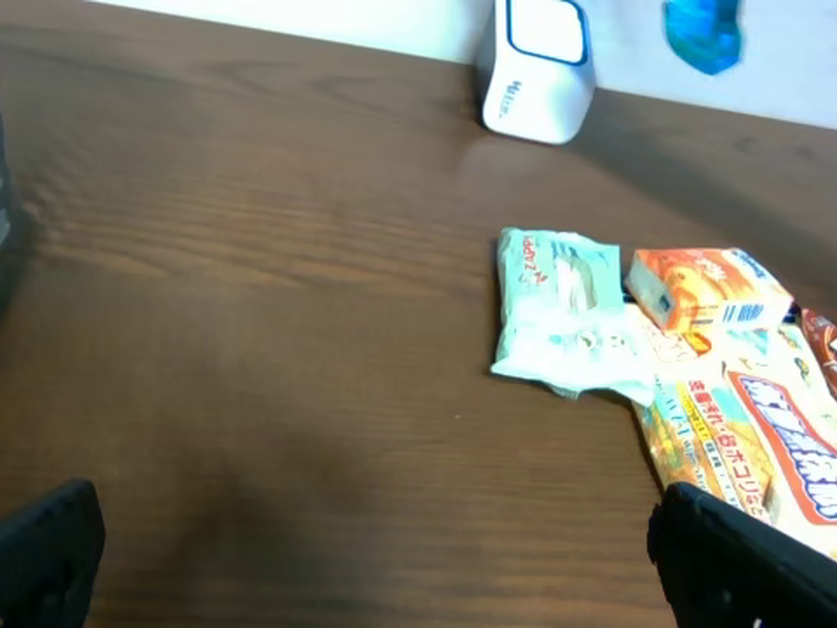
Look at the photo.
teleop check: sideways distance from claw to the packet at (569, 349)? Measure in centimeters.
Right 10.2 cm.

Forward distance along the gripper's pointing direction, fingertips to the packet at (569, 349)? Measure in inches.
7.2 in.

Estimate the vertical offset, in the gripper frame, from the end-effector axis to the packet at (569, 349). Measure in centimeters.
Down 7.2 cm.

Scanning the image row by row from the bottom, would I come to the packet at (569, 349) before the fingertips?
No.

